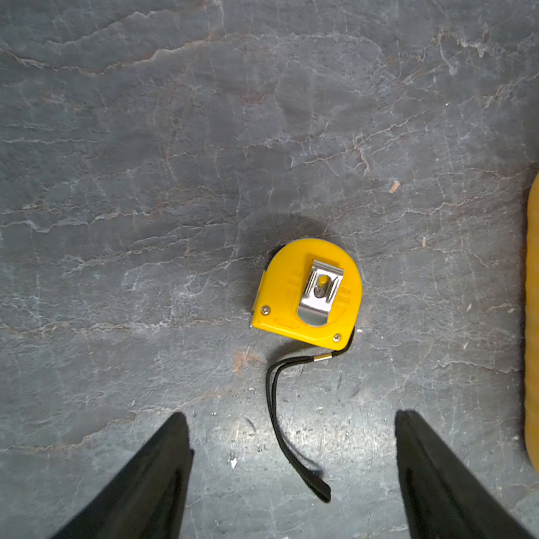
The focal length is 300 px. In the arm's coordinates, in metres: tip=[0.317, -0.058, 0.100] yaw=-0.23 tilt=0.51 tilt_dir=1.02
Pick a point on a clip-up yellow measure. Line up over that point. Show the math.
Clip-up yellow measure: pixel (310, 290)
Where the gripper would land: (262, 352)
Offset right in the image ~ 0.023 m
Offset up in the image ~ 0.036 m
Image right, in the arm's axes = (cos(yaw), sin(yaw)) = (cos(-0.23), sin(-0.23)) = (0.974, -0.228)
Image up, in the arm's axes = (-sin(yaw), cos(yaw)) = (0.228, 0.974)
Move = offset right * image right + offset up * image up = 0.023 * (0.974, -0.228) + 0.036 * (0.228, 0.974) = (0.031, 0.030) m
New position = tip + move = (0.317, -0.058) + (0.031, 0.030) = (0.348, -0.028) m
Length of the move = sqrt(0.031**2 + 0.030**2) = 0.043 m
Lined up before the move (within 0.02 m)? 0.043 >= 0.02, so no
